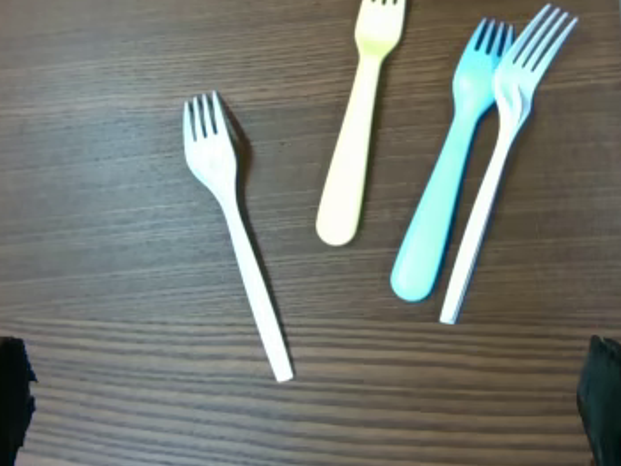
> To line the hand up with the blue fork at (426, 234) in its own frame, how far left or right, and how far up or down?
6.3 cm right, then 9.6 cm down
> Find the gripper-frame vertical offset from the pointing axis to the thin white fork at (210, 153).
6.5 cm down
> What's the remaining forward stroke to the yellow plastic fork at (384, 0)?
26.2 cm
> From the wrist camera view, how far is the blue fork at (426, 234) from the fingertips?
21.8 cm
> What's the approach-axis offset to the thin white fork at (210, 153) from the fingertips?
22.1 cm
